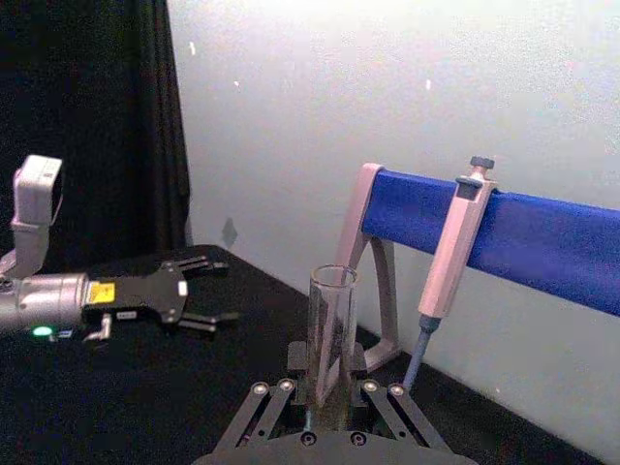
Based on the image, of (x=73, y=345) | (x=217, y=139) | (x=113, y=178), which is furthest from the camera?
(x=113, y=178)

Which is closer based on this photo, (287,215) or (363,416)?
(363,416)

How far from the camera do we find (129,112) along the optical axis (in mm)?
935

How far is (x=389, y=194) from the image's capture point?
1.286 ft

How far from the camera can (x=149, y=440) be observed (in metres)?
0.38

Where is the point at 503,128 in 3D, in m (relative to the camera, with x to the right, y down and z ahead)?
(0.210, -0.112, 0.406)

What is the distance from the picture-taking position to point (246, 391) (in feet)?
1.50

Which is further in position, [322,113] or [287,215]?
[287,215]

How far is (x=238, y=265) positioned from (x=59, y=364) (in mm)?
394

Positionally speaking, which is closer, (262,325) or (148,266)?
(262,325)

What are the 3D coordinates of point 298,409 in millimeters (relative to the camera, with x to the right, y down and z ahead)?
(-3, 62, 134)

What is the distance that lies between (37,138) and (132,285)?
0.63 metres

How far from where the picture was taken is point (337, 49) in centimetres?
55.7

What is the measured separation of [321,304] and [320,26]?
55.8 cm

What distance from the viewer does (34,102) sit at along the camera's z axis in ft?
2.63

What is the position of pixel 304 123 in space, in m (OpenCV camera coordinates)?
(-0.005, -0.183, 0.639)

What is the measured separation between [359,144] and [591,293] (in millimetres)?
364

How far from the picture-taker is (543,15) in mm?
360

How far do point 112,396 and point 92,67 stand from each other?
755 millimetres

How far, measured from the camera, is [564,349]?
1.304ft

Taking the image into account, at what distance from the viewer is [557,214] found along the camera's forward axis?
0.918 ft

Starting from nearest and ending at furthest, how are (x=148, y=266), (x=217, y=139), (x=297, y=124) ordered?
(x=297, y=124) → (x=148, y=266) → (x=217, y=139)

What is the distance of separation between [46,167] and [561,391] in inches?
21.27
